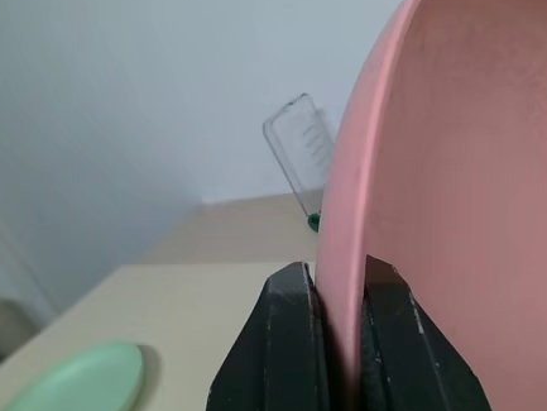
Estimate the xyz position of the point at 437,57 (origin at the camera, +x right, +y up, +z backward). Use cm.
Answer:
(4.4, 4.0, -13.6)

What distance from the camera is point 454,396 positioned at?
0.060m

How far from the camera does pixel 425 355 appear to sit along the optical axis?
0.063 m

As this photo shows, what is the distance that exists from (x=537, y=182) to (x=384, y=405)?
141 mm

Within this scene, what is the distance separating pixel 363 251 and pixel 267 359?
21 mm

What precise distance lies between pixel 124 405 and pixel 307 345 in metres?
0.487

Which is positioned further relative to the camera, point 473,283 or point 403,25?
point 473,283

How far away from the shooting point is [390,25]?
3.73 inches

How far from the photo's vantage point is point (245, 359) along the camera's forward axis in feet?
0.211

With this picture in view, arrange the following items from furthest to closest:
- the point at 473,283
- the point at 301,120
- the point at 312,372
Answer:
the point at 301,120
the point at 473,283
the point at 312,372

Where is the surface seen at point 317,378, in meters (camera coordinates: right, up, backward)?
(0.005, -0.022, -0.061)

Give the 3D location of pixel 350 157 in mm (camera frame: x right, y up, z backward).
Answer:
(12, 7, -79)

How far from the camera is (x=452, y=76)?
14.4cm

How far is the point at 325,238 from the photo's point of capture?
7.9 centimetres

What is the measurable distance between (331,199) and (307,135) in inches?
27.09

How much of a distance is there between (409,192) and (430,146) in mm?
20

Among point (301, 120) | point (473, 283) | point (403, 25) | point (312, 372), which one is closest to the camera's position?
point (312, 372)

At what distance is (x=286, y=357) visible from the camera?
0.205 ft

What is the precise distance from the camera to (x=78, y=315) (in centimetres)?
80.9

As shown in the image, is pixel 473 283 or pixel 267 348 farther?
pixel 473 283

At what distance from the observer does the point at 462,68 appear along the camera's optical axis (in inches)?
5.81

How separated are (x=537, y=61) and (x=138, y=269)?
779 millimetres

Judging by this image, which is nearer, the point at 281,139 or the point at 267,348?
the point at 267,348
